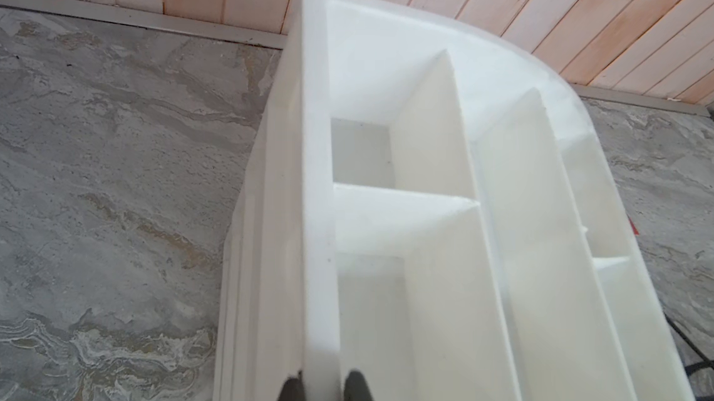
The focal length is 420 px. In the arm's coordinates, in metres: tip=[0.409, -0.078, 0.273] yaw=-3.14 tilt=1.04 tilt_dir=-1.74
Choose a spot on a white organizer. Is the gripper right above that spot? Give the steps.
White organizer: pixel (475, 266)
Going straight down, the gripper lands at: (325, 392)
Error right in the image: about 0.074 m
Error up in the image: about 0.045 m
Image right, in the arm's axes = (cos(yaw), sin(yaw)) = (cos(-3.14), sin(-3.14)) = (-1.000, -0.002)
Image up, in the arm's axes = (-sin(yaw), cos(yaw)) = (0.002, -1.000)
Move = error right * image right + error up * image up = 0.074 * (-1.000, -0.002) + 0.045 * (0.002, -1.000) = (-0.074, -0.045) m
Goal = tip + move = (0.409, -0.078) + (-0.074, -0.045) = (0.335, -0.123) m
Distance to move = sqrt((-0.074)^2 + (-0.045)^2) = 0.087 m
Lined up (within 0.02 m)? 0.087 >= 0.02, so no
